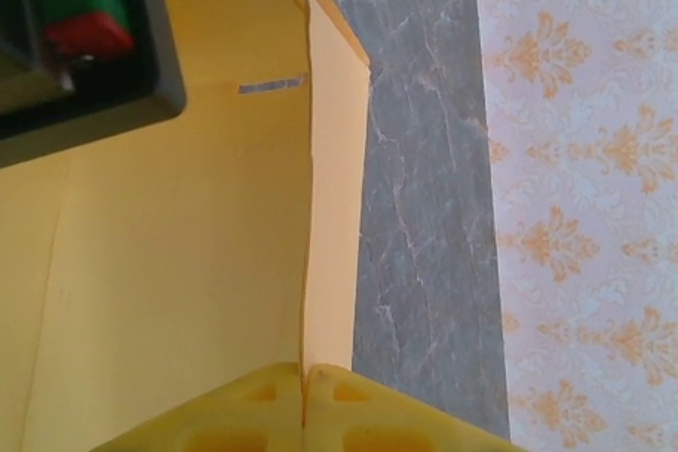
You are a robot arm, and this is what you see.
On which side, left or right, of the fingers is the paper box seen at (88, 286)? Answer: From what I can see, left.
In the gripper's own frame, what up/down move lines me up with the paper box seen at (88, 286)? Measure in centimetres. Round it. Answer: It's 3cm down in the gripper's frame.
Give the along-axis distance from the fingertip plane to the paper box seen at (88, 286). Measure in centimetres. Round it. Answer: I'd say 6cm.
